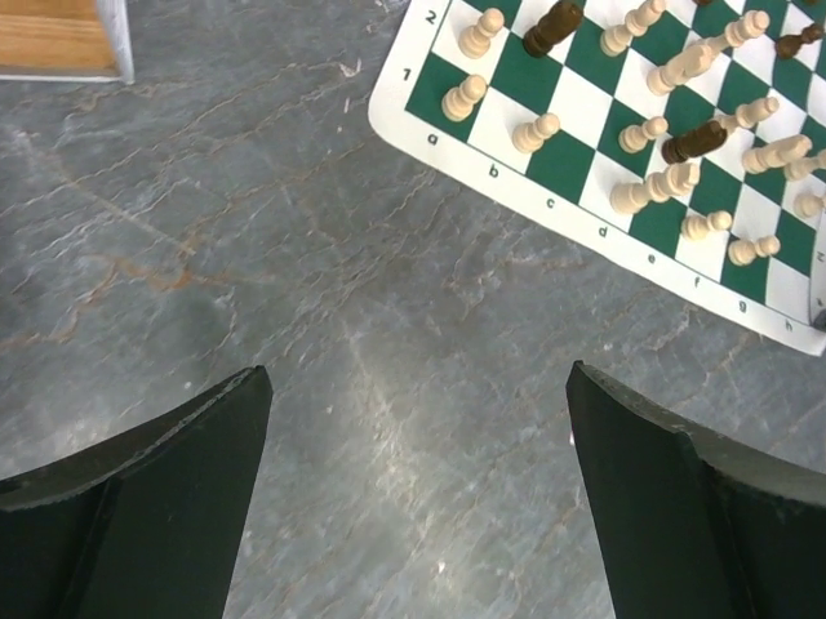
Q: Suppose two grippers wait at opposite side edges of the image. Which one, right or left, has the shorter reach to the dark pawn located at [700, 141]?
A: right
Q: To find the board located at [582, 84] in a copy of this photo rotated 180 degrees, should you look on the right or left?
A: left
